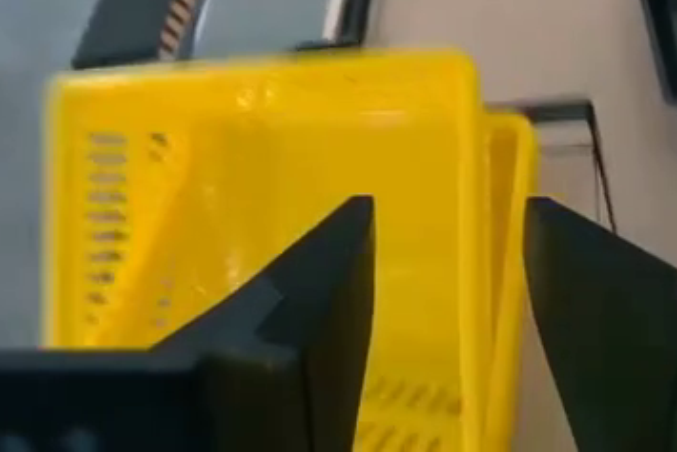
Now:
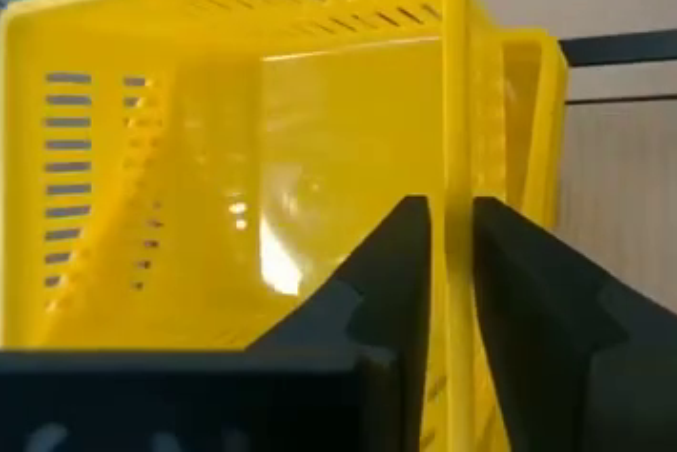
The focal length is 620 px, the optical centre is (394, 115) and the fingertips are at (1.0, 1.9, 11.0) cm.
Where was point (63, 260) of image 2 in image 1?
[101, 299]
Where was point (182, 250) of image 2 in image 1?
[197, 290]
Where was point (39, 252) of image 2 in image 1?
[82, 291]
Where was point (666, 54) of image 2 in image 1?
[568, 115]
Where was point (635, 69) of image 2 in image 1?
[546, 126]
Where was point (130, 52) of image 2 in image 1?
[166, 122]
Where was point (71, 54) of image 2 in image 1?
[115, 123]
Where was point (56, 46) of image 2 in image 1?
[103, 118]
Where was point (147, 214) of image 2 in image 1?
[169, 257]
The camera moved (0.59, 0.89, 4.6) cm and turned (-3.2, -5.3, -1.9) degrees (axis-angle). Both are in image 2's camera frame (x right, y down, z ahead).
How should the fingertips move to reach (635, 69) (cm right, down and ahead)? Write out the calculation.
In image 1: (546, 126)
Lens distortion: small
With the camera's turn undone = (546, 126) rotated by (3.2, 5.3, 1.9) degrees = (609, 97)
Disparity in y = 97 − 69 = 28 px
Pixels from centre = 97 − 115 = -18 px
Depth = (focal length × move down − pixels from centre × move ahead) ÷ disparity = (620 × 0.89 − (-18) × 4.6) ÷ 28 = (551.8 − (-82.8)) ÷ 28 = 634.6 ÷ 28 = 22.7 cm
Right of the camera = (x − centre x) × depth ÷ focal length = (635 − 394) × 22.7 ÷ 620 = 8.8 cm
Down from the camera = (y − centre y) × depth ÷ focal length = (69 − 115) × 22.7 ÷ 620 = -1.7 cm
Offset = (right, down, depth) − fingertips = (8.8, -1.7, 22.7) − (1.0, 1.9, 11.0) = (7.8, -3.6, 11.7) cm
Would the fingertips close on that exact spot? no
